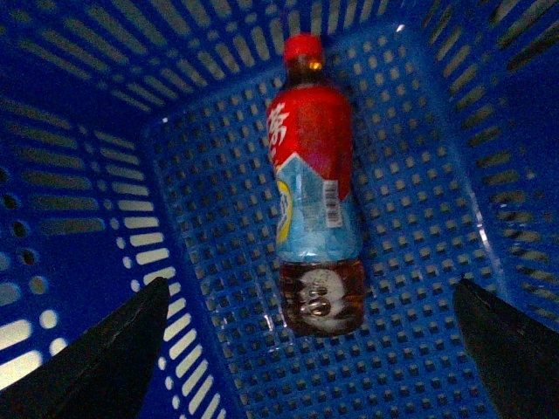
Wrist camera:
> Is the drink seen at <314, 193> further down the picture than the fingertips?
no
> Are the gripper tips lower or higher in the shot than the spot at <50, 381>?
higher
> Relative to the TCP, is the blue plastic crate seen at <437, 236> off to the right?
yes
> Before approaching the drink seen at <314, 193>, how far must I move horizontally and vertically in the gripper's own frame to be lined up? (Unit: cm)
right: 1.7 cm / down: 4.2 cm
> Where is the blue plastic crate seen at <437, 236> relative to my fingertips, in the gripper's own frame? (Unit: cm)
right: 12.4 cm / down: 9.4 cm / forward: 16.8 cm
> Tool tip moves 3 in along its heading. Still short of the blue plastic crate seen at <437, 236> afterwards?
yes
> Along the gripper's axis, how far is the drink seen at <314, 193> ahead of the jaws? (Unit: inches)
5.8 in
